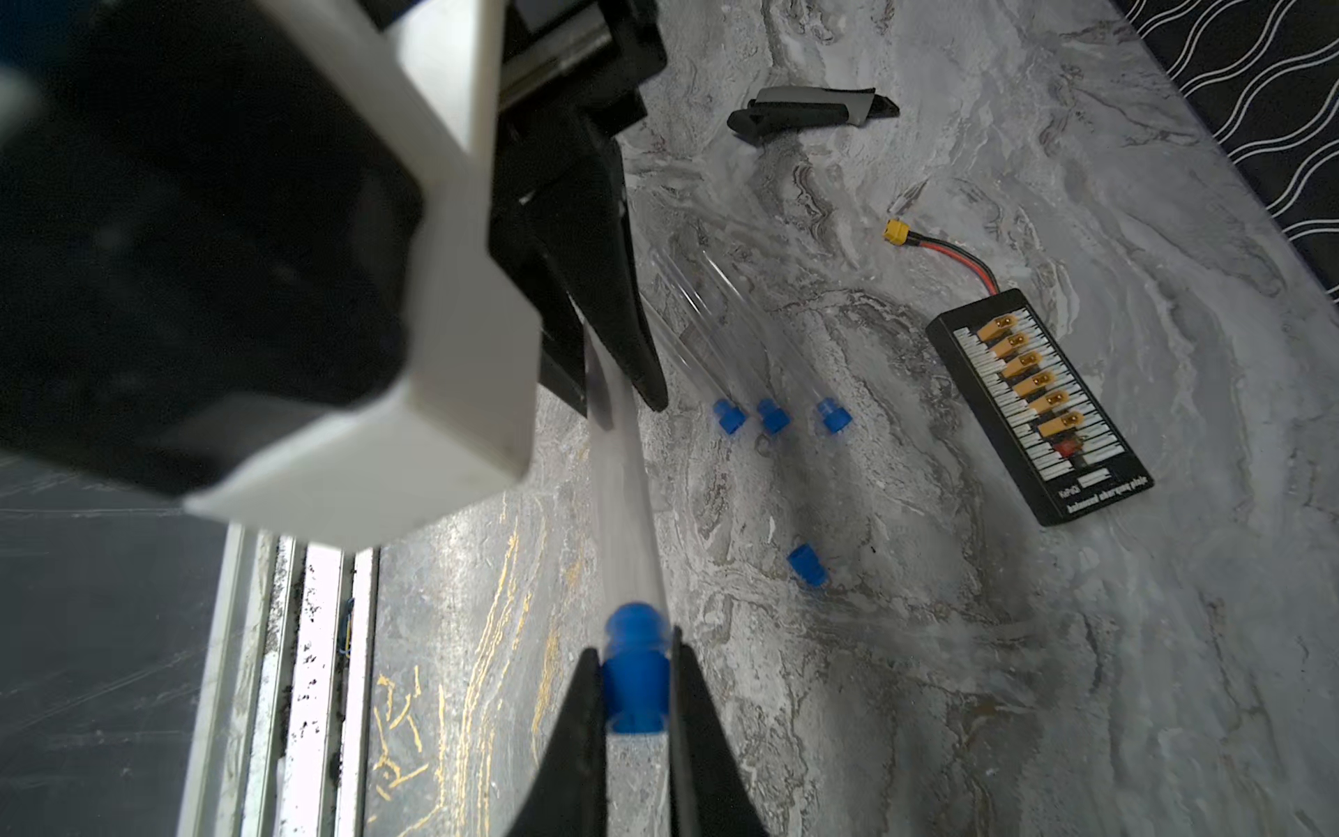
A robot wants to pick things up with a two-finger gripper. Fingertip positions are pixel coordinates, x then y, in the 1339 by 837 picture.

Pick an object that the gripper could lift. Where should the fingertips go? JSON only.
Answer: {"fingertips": [[742, 385], [797, 450]]}

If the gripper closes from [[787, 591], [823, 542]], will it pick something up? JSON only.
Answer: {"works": true}

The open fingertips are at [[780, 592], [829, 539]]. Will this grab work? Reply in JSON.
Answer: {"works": true}

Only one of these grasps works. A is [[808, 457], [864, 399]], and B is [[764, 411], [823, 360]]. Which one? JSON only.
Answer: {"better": "A", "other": "misses"}

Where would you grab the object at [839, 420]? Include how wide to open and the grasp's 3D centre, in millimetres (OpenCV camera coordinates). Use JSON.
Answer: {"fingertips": [[811, 437], [844, 402]], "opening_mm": 35, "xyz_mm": [122, 5, 318]}

